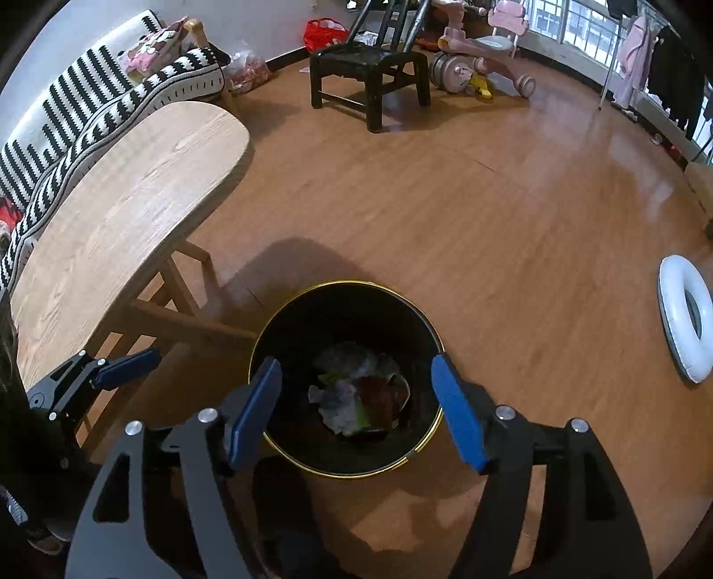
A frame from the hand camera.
What's the difference between how far the surface at 381,248 is and how far the surface at 359,367 is from the camera? [metres] Leave out the unit.
Answer:
0.191
Give me the range from the camera to the surface at 349,374. [metres] Leave out the unit.
Answer:
0.493
Tell me the distance from the viewpoint to the surface at 328,179. [metres] Leave out the unit.
Answer:
0.824
Which one's further back, the surface at 301,156 or the surface at 290,216?
Answer:
surface at 301,156
Camera distance of the surface at 355,190? [metres] Leave out the unit.
Answer:
0.788
